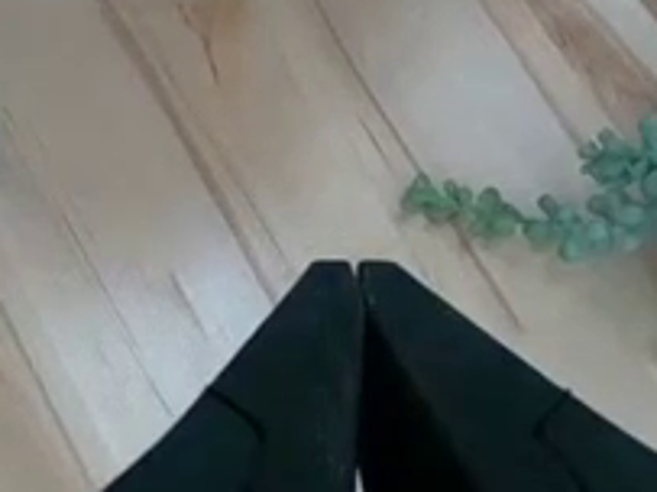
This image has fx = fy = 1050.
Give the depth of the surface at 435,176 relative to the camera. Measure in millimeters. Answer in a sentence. The distance between the lens and the surface at 435,176 is 379 millimeters.
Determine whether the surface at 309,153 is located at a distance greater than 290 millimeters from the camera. Yes
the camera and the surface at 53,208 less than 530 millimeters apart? Yes
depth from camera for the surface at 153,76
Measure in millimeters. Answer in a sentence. The depth of the surface at 153,76 is 366 millimeters.
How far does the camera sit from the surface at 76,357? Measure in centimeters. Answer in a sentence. The z-distance from the camera to the surface at 76,357 is 33.0 centimeters.
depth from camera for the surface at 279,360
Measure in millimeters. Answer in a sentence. The distance between the lens and the surface at 279,360 is 81 millimeters.
